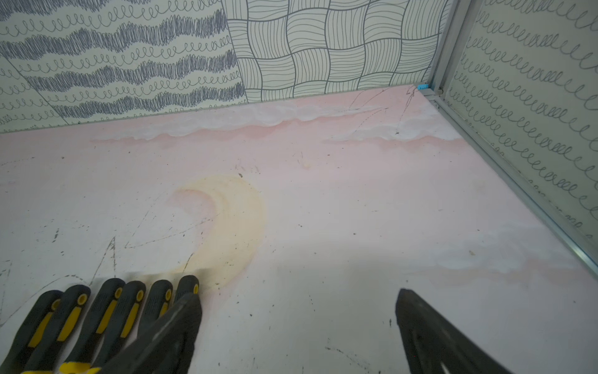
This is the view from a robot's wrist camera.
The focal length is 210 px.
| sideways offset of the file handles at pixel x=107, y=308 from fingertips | Left by 6 in. |
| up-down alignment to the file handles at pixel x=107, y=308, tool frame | Down by 3 in. |
